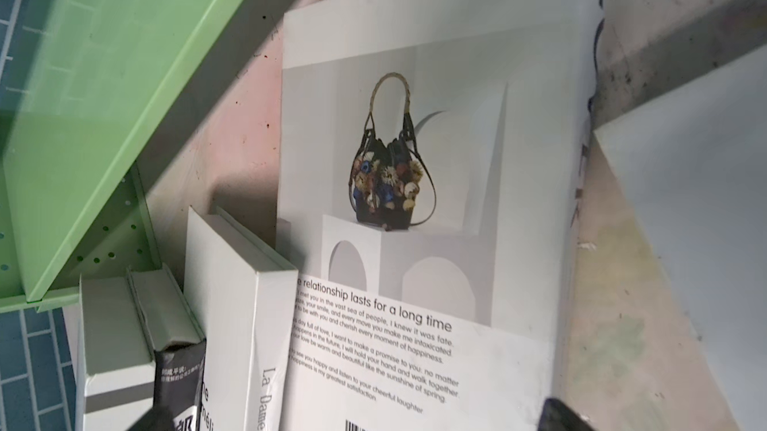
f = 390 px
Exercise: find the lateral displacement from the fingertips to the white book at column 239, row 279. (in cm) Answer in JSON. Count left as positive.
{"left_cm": 6.7}
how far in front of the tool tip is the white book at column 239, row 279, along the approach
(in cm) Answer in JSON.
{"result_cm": 13.5}
